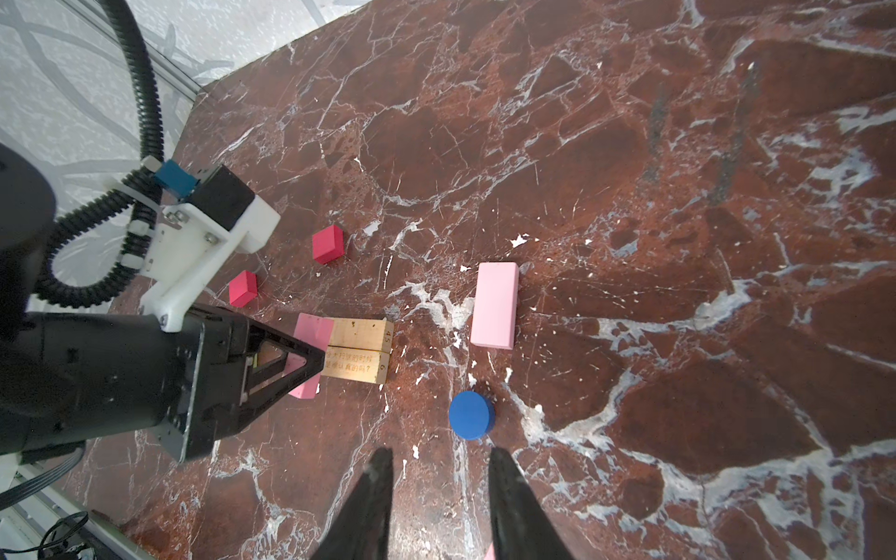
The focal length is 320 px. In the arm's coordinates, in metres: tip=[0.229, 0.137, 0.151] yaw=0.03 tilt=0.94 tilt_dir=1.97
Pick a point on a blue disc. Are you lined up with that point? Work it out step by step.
Blue disc: at (471, 413)
Where the gripper would land if lowered straight down: (527, 438)
Error right in the image ≈ -0.034 m
Error up in the image ≈ 0.015 m
Image right, in the arm's axes = (cos(yaw), sin(yaw)) = (cos(0.03), sin(0.03)) = (1.000, 0.030)
Image up, in the arm's axes = (-sin(yaw), cos(yaw)) = (-0.030, 1.000)
Move = error right · image right + error up · image up = -0.034 · (1.000, 0.030) + 0.015 · (-0.030, 1.000) = (-0.034, 0.014) m
Goal = tip + move = (0.229, 0.137) + (-0.034, 0.014) = (0.195, 0.151) m
Distance to move = √((-0.034)² + 0.014²) = 0.037 m
Lined up (within 0.02 m)? 0.037 ≥ 0.02, so no
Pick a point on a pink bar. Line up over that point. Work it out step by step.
Pink bar: at (499, 275)
Where the gripper would land if lowered straight down: (527, 438)
Error right in the image ≈ -0.005 m
Error up in the image ≈ 0.107 m
Image right, in the arm's axes = (cos(yaw), sin(yaw)) = (cos(0.03), sin(0.03)) = (1.000, 0.030)
Image up, in the arm's axes = (-sin(yaw), cos(yaw)) = (-0.030, 1.000)
Move = error right · image right + error up · image up = -0.005 · (1.000, 0.030) + 0.107 · (-0.030, 1.000) = (-0.008, 0.107) m
Goal = tip + move = (0.229, 0.137) + (-0.008, 0.107) = (0.221, 0.244) m
Distance to move = √((-0.008)² + 0.107²) = 0.107 m
Lined up before moving (within 0.02 m)? 0.107 ≥ 0.02, so no
